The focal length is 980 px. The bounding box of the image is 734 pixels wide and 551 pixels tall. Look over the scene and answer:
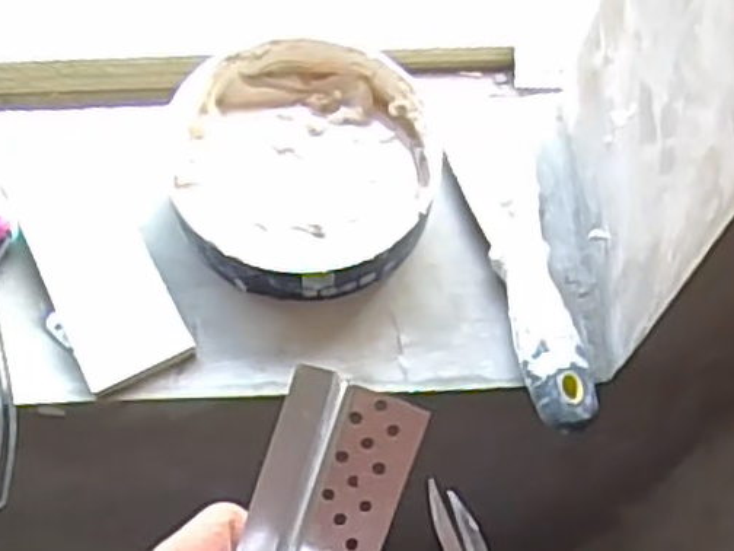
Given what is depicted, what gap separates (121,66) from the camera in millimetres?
852

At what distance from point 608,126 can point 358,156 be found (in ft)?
0.442

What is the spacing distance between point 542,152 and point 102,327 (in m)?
0.267

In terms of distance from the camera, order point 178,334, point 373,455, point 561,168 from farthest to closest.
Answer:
point 561,168, point 178,334, point 373,455

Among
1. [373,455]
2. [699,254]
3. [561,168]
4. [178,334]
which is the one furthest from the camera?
[561,168]

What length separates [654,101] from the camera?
44.4cm

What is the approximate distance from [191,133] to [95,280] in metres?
0.100

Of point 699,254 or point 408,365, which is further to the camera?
point 408,365

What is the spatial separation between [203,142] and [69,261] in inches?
4.02

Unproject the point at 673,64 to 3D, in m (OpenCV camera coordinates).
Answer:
(0.129, -0.089, 0.419)

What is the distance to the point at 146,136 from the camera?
55.2 centimetres

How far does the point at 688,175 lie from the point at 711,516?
0.905 ft

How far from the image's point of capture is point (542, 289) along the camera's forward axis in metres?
0.515

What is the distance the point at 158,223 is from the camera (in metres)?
0.534

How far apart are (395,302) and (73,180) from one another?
19.1 centimetres

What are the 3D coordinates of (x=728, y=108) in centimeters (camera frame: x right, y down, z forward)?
(13.3, -6.1, 36.6)

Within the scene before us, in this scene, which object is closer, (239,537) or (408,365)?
(239,537)

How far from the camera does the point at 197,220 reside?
504mm

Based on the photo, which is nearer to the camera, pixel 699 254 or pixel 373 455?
pixel 373 455

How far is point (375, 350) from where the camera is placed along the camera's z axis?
513 mm

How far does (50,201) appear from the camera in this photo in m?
0.530

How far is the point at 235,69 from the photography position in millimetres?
557

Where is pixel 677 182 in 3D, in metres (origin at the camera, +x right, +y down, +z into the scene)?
(0.130, -0.039, 0.416)
